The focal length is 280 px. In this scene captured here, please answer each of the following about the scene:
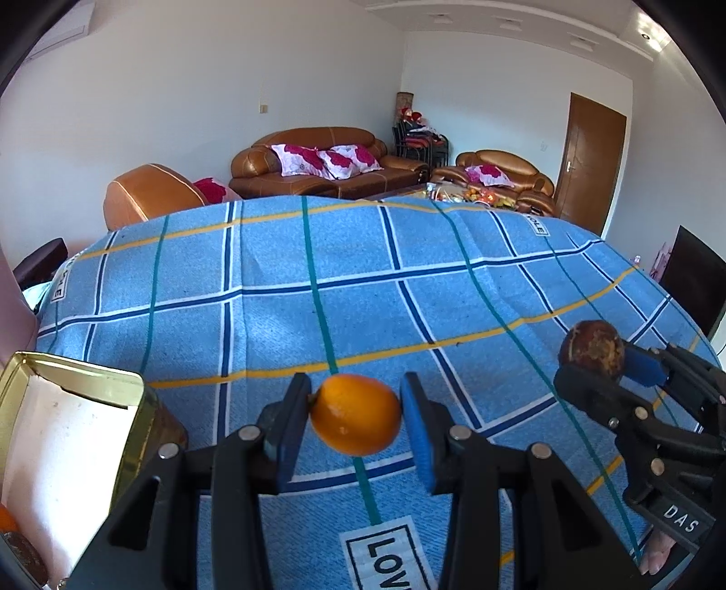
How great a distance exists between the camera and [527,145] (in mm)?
2743

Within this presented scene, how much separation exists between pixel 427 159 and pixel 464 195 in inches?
78.14

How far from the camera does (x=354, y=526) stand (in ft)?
0.345

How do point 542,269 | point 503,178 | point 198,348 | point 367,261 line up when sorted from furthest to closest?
1. point 503,178
2. point 542,269
3. point 367,261
4. point 198,348

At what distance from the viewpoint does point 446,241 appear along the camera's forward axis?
10.56 inches

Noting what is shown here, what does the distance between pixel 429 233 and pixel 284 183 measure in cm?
187.9

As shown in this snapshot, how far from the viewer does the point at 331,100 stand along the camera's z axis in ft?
8.369

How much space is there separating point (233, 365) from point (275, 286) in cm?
7.9

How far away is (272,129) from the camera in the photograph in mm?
2235

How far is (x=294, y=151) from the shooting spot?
78.87 inches

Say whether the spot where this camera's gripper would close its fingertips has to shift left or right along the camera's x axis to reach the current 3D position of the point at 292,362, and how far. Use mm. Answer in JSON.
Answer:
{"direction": "left", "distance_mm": 43}

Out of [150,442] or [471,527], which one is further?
[150,442]

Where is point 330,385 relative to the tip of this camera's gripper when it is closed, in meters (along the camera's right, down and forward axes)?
(-0.010, -0.004, -0.022)

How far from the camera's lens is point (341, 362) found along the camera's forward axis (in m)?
0.189

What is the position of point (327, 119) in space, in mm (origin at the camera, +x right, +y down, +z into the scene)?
(-314, -2222, 2659)

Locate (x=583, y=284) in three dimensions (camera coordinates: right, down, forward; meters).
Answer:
(0.295, -0.033, 0.266)

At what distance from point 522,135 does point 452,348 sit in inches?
162.62

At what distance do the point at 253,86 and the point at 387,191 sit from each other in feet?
5.573

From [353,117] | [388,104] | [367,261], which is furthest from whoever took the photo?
[388,104]

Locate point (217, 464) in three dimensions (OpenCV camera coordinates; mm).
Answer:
(-38, 42, 61)

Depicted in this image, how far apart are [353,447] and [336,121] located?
3.545 meters

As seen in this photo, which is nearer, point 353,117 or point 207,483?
point 207,483

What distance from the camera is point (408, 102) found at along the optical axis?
3330 millimetres

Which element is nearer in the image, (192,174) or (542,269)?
(542,269)

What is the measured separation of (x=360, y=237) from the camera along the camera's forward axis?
254 millimetres

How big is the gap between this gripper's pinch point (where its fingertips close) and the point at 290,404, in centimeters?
4.4

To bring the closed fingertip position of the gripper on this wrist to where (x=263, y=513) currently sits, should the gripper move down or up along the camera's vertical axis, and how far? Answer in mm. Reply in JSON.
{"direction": "down", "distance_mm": 66}
